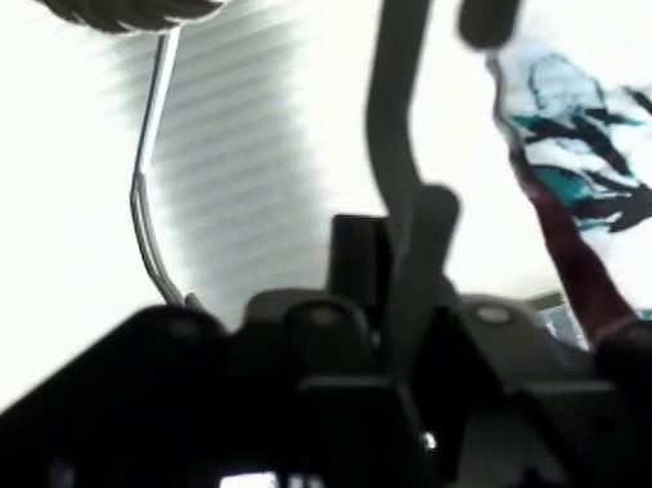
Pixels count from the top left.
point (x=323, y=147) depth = 975 mm.
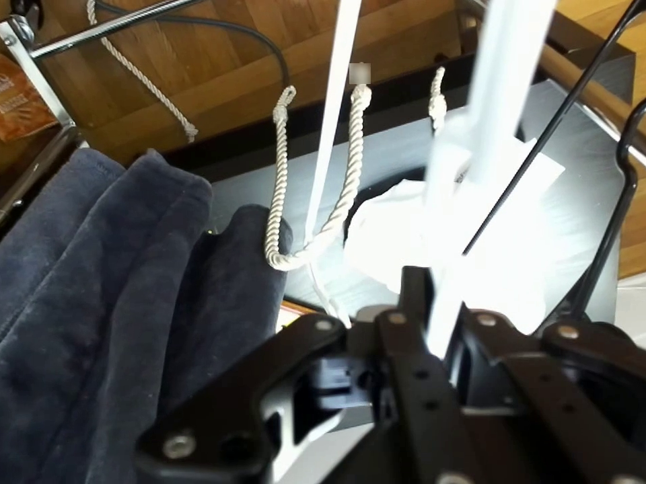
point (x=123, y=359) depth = 294 mm.
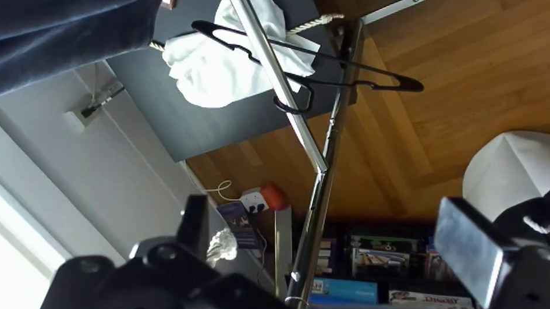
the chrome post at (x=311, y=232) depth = 520 mm.
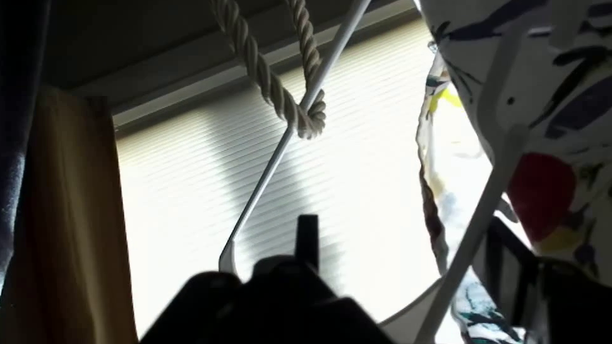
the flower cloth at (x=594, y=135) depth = 182 mm.
